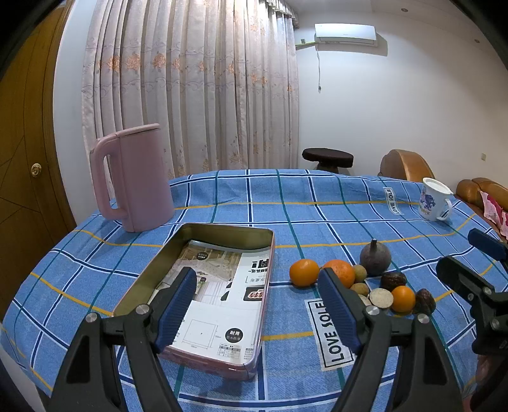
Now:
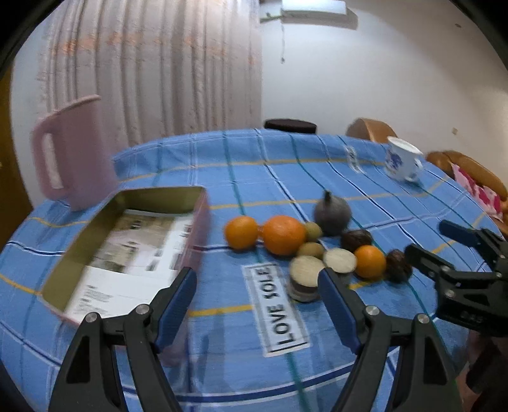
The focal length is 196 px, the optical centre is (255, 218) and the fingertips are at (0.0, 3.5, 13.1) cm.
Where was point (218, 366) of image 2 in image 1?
[285, 379]
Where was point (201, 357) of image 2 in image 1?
[272, 372]
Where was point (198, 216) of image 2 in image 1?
[271, 256]
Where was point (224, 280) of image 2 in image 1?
[289, 312]
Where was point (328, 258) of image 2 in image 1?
[372, 296]
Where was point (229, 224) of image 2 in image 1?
[293, 264]
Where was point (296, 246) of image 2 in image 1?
[348, 285]
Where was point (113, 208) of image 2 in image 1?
[180, 238]
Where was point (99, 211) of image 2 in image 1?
[168, 240]
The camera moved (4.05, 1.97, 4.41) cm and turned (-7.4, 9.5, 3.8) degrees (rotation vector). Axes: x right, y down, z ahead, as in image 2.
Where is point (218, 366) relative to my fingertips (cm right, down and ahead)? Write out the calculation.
In image 1: (285, 379)
Lens distortion: too large to triangulate
Depth ≈ 11.2 cm
Right of the camera ≈ -2.8 cm
Down from the camera ≈ 11.0 cm
From the fingertips = (right, down, depth) - fingertips = (-2.8, 11.0, 11.2) - (0.0, 3.5, 13.1) = (-2.8, 7.5, -1.9) cm
Would the fingertips close on that exact spot? no
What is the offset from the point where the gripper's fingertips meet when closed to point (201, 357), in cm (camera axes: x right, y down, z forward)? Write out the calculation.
In image 1: (272, 372)
Lens distortion: too large to triangulate
Depth ≈ 11.7 cm
Right of the camera ≈ -4.1 cm
Down from the camera ≈ 10.6 cm
From the fingertips = (right, down, depth) - fingertips = (-4.1, 10.6, 11.7) - (0.0, 3.5, 13.1) = (-4.1, 7.1, -1.4) cm
Would the fingertips close on that exact spot? no
